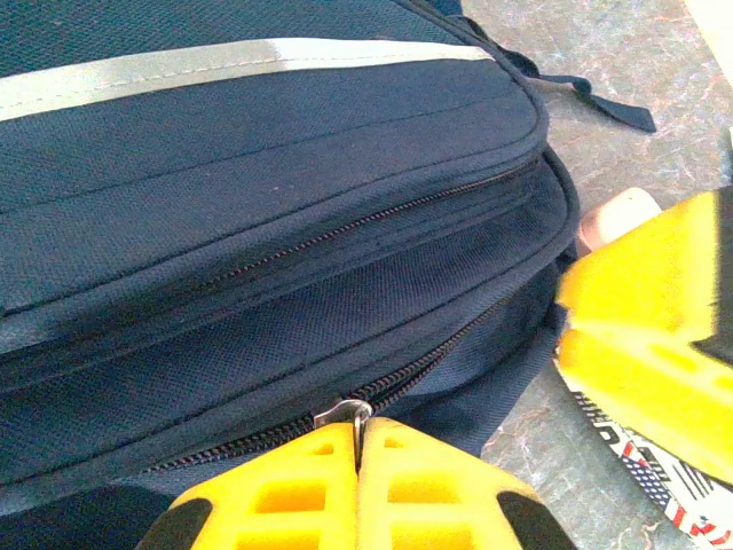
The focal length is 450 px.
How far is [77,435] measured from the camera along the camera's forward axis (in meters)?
0.08

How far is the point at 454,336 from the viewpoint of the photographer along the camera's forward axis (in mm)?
126

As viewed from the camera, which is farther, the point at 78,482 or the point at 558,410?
the point at 558,410

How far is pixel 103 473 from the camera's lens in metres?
0.08

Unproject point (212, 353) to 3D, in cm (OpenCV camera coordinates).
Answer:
(-3.1, 1.6, 9.5)

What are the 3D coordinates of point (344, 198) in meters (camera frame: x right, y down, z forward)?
(-0.004, -0.019, 0.110)

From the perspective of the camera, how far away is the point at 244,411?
0.09m

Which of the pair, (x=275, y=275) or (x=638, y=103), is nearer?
(x=275, y=275)

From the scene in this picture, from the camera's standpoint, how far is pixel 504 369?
19.7 centimetres

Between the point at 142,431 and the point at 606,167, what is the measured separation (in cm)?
38.4

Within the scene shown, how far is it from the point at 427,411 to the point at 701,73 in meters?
0.54

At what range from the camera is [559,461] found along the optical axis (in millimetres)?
250

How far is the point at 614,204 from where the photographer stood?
30.1cm

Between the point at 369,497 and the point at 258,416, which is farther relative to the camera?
the point at 258,416

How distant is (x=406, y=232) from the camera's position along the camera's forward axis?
0.12m

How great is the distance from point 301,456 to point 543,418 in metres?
0.22

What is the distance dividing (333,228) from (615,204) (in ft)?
0.87
